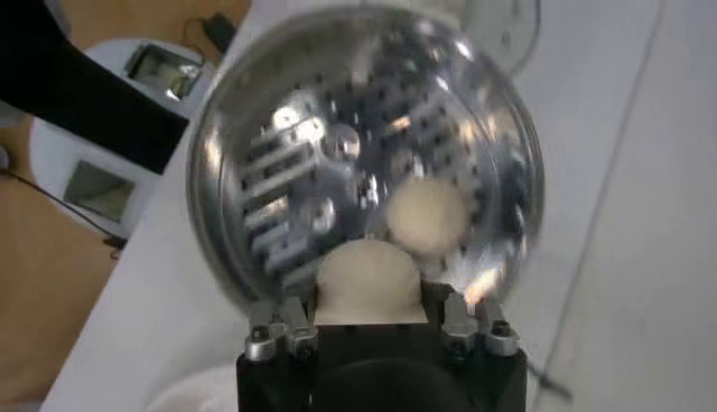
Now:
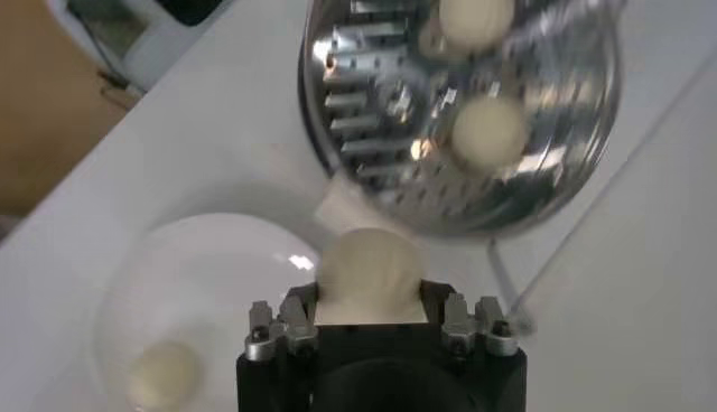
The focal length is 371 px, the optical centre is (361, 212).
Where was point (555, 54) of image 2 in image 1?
[464, 107]
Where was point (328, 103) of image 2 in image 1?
[254, 247]
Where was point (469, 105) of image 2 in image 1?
[399, 191]
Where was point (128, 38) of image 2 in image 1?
[120, 204]
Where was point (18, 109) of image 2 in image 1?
[50, 296]
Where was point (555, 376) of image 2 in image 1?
out of view
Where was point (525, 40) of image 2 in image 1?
[432, 105]
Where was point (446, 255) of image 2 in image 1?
hidden
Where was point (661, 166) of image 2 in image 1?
[652, 149]
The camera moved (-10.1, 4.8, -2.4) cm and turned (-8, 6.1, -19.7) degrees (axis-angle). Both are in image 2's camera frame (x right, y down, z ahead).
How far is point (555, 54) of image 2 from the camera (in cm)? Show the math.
Same point in image 1: (464, 107)
Lens distortion: small
Without the rotation = (464, 107) rotated by (8, -6.1, 19.7) degrees = (465, 89)
Shift in x = 465 - 555 = -90 px
Pixels from centre = 465 - 361 = 104 px
Depth = (focal length · move right - pixels from centre · move ahead) / shift = (371 · (-10.1) - 104 · (-2.4)) / (-90) = (-3747.1 - (-249.6)) / (-90) = -3497.5 / (-90) = 38.9 cm
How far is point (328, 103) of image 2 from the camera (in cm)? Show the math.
Same point in image 1: (254, 247)
Lens distortion: small
Without the rotation = (254, 247) rotated by (8, -6.1, 19.7) degrees = (213, 150)
Shift in x = 213 - 328 = -115 px
Pixels from centre = 213 - 361 = -148 px
Depth = (focal length · move right - pixels from centre · move ahead) / shift = (371 · (-10.1) - (-148) · (-2.4)) / (-115) = (-3747.1 - 355.2) / (-115) = -4102.3 / (-115) = 35.7 cm
